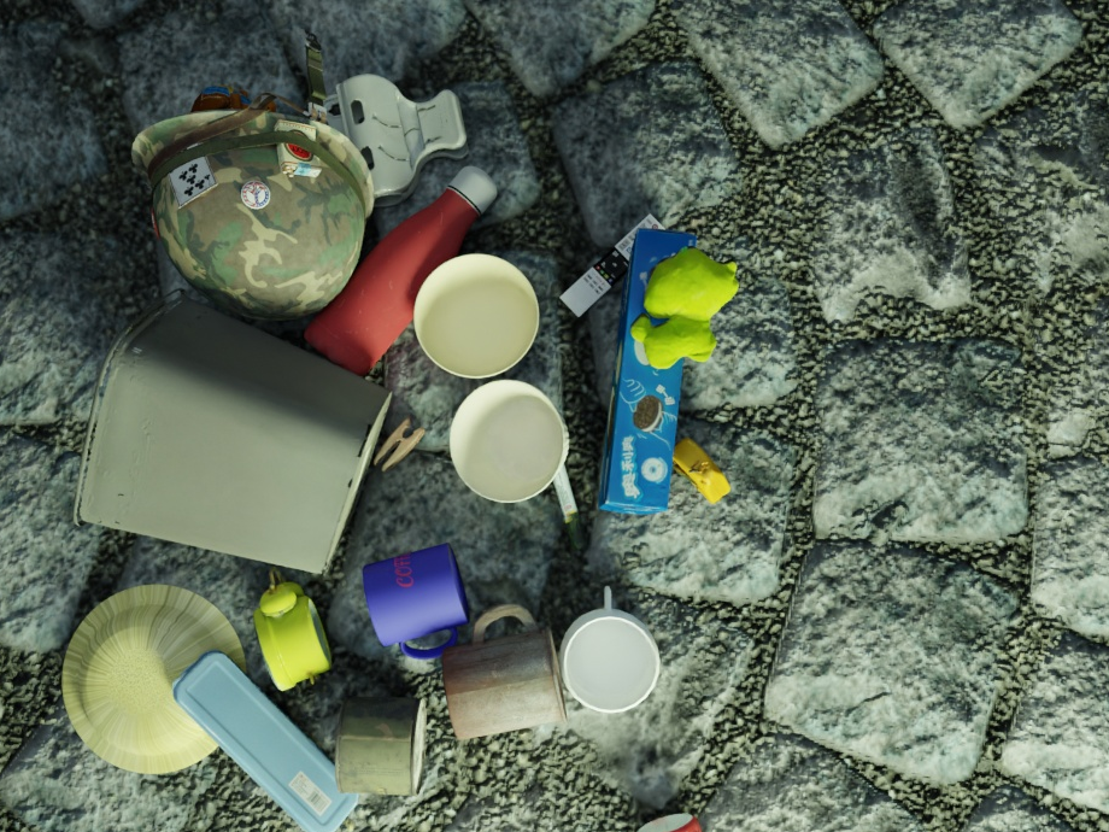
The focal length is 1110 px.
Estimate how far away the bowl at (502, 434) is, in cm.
106.1
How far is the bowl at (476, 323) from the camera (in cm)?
107.6
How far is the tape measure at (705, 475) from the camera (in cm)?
106.2
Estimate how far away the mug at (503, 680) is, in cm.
103.7
